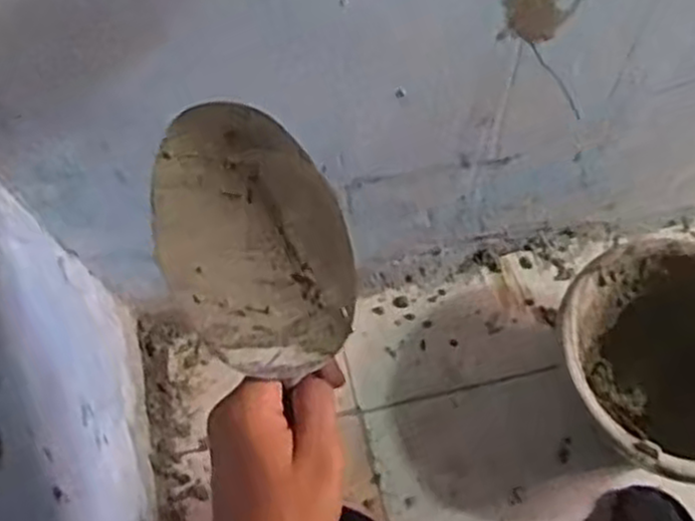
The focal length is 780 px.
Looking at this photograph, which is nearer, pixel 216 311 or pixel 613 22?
pixel 216 311

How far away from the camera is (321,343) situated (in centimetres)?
41.9

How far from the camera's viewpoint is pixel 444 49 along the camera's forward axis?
0.64m

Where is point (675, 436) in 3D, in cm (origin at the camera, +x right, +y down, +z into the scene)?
(38.9, 20.8, 92.5)

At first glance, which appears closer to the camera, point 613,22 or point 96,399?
point 613,22

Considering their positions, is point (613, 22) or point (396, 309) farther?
point (396, 309)

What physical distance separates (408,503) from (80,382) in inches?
16.01

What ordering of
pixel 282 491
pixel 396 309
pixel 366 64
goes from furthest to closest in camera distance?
pixel 396 309, pixel 366 64, pixel 282 491

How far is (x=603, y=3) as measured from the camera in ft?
2.03

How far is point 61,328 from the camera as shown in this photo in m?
0.72

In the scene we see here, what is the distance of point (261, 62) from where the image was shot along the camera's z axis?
0.59m

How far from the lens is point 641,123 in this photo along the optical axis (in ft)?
2.75

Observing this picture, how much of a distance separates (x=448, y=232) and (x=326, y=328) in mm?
571

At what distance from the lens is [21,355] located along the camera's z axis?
615mm

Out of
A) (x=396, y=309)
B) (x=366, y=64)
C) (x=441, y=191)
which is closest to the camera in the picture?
(x=366, y=64)

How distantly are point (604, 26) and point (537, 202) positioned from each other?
318mm

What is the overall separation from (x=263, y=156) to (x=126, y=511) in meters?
0.50

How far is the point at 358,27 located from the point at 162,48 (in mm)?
146

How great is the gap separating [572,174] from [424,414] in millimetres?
337

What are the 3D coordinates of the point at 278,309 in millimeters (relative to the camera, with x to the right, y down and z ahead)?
(-37, 26, 418)

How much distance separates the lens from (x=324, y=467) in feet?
1.27

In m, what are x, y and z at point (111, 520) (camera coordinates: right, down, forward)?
(-0.226, 0.250, 0.748)

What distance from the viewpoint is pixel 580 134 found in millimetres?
807
